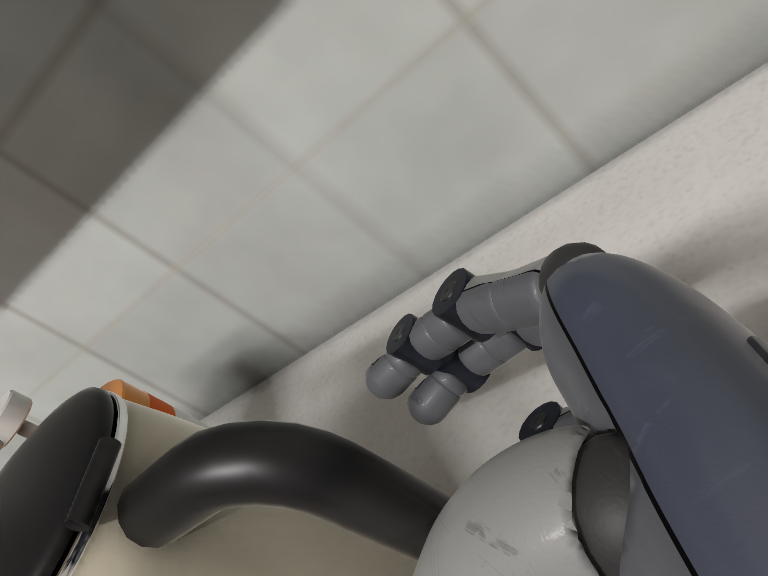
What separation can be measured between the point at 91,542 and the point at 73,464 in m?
0.03

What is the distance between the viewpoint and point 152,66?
0.40 m

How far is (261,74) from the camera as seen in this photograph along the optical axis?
402mm

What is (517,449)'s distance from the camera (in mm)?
103

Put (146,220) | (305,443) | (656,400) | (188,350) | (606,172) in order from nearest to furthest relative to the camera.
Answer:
1. (656,400)
2. (305,443)
3. (606,172)
4. (146,220)
5. (188,350)

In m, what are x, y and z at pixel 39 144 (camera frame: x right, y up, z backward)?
(-0.236, 0.098, -0.446)

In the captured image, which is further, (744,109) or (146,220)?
(146,220)

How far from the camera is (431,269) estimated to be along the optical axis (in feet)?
1.67

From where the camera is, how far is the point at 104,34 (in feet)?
1.28

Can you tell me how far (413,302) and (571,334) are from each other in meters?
0.39

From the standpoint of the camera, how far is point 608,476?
0.09 metres

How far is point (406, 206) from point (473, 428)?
0.17 meters

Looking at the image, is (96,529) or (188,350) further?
(188,350)

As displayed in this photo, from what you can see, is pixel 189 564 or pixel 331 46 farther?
pixel 331 46

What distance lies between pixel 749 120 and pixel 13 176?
18.91 inches

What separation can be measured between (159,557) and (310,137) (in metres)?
0.29

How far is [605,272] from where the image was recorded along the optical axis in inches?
4.82

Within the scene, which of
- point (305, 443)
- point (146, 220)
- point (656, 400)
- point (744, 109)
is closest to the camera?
point (656, 400)

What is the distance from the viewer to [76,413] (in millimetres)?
237

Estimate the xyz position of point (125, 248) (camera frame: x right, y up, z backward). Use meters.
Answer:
(-0.202, 0.031, -0.509)

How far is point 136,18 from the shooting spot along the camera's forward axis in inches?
15.01

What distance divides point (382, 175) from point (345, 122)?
0.05 meters

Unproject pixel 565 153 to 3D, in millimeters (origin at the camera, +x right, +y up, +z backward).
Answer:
(120, 89, -430)
